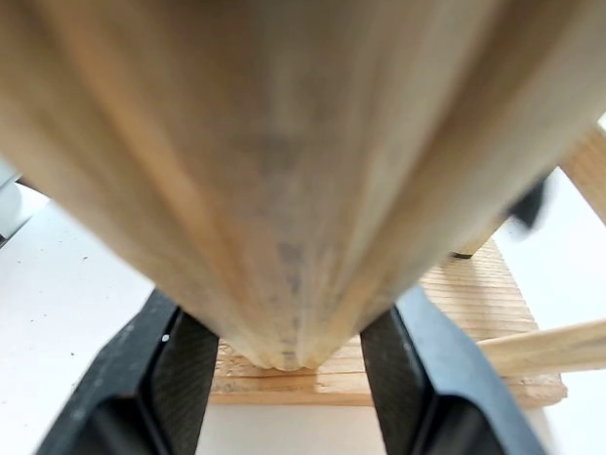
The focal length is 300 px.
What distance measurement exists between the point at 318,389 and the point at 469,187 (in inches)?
5.16

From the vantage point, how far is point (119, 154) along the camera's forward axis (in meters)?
0.035

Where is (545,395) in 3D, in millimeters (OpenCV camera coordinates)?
(130, 90, 155)

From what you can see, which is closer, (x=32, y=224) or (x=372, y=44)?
(x=372, y=44)

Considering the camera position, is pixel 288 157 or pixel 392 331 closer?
pixel 288 157

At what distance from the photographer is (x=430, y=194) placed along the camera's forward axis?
4.2 cm

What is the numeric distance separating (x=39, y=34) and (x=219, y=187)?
22 millimetres

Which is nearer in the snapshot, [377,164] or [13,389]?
[377,164]

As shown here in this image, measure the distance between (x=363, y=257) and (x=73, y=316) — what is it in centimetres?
19.9

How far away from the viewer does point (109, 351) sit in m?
0.058

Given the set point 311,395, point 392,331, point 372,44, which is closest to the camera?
point 372,44

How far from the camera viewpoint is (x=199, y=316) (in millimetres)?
67

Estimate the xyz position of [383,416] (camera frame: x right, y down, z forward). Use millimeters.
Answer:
(20, 46, 71)

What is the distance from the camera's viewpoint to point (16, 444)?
12.8cm

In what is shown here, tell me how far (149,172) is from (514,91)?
0.043 metres

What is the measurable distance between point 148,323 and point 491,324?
186 mm

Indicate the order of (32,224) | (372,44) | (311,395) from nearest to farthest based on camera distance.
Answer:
1. (372,44)
2. (311,395)
3. (32,224)

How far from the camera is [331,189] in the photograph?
3.9 cm

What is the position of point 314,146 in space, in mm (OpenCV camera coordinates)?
(1, -9, 35)

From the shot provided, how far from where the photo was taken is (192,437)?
6.9cm

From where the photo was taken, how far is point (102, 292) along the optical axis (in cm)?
18.6

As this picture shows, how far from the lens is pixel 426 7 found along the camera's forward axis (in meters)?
0.027

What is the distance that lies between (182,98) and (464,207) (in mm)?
40
